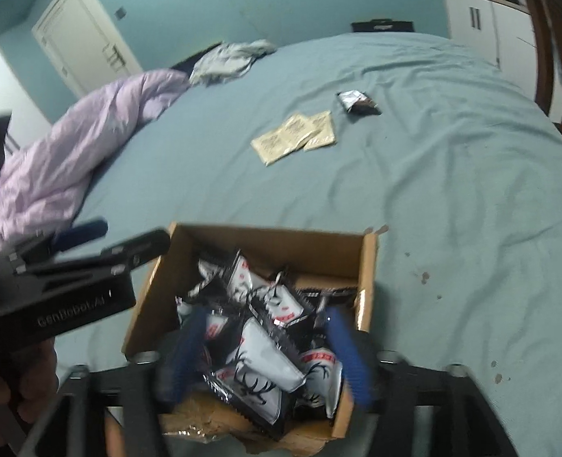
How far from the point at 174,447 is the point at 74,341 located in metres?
0.25

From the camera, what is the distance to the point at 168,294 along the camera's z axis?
0.668 ft

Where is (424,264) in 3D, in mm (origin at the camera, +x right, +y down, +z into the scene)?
(131, 31, 201)

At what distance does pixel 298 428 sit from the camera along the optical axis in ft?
0.36

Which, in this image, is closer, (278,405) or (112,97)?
(278,405)

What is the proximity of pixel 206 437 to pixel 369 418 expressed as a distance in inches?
4.83

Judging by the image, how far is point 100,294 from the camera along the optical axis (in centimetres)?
8.9

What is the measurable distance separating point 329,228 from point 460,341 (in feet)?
0.56

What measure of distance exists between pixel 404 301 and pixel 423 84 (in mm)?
422

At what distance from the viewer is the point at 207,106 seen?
580mm

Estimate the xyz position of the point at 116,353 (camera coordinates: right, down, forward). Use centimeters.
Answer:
(-20.5, 15.4, 23.4)

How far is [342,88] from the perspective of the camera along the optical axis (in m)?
0.42

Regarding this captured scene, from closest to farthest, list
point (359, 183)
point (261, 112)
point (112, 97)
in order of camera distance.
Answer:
1. point (359, 183)
2. point (261, 112)
3. point (112, 97)

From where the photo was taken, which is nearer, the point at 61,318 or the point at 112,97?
the point at 61,318

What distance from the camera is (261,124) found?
41.9 centimetres

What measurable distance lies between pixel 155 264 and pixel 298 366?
14.2cm

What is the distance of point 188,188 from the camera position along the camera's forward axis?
373 millimetres

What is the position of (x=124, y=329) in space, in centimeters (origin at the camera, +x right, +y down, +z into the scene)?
(-19.9, 12.6, 25.3)

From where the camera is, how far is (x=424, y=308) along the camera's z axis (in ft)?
0.59

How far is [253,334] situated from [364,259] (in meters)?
0.08

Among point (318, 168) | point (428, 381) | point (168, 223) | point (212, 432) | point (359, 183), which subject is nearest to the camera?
point (428, 381)

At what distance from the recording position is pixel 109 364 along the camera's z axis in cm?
22.8
